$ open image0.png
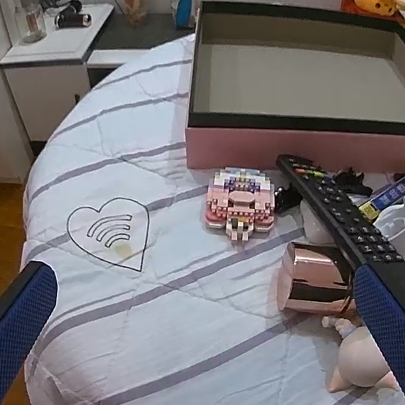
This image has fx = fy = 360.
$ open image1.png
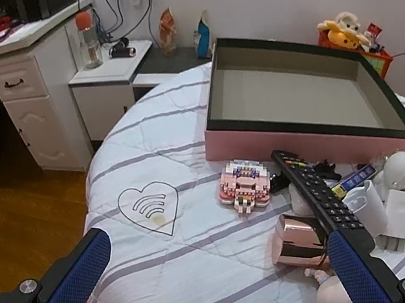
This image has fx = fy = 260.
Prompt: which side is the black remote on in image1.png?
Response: right

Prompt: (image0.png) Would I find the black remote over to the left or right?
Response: right

